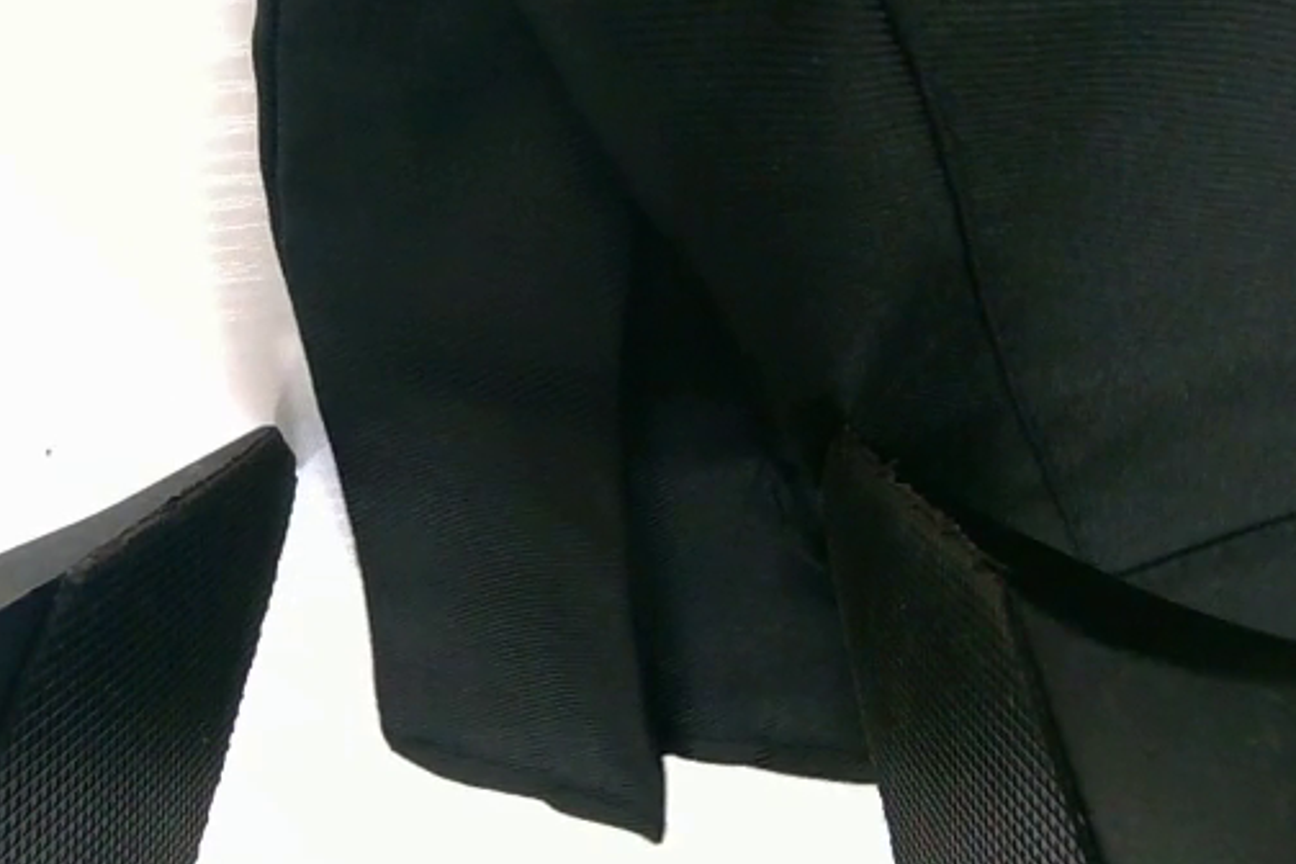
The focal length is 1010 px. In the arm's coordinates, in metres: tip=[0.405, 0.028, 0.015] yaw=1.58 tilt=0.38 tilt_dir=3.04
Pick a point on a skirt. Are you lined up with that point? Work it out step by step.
Skirt: pixel (515, 551)
Where the gripper would land: (550, 441)
Gap right in the image ≈ -0.005 m
Gap up in the image ≈ -0.012 m
Image right, in the arm's axes = (cos(yaw), sin(yaw)) = (cos(1.58), sin(1.58)) = (-0.009, 1.000)
Image up, in the arm's axes = (-sin(yaw), cos(yaw)) = (-1.000, -0.009)
Move = gap right × image right + gap up × image up = -0.005 × (-0.009, 1.000) + (-0.012) × (-1.000, -0.009) = (0.012, -0.005) m
Target = tip + move = (0.405, 0.028) + (0.012, -0.005) = (0.417, 0.023) m
Length of the move = √(0.012² + (-0.005)²) = 0.013 m
Lined up (within 0.02 m)? 0.013 < 0.02, so yes
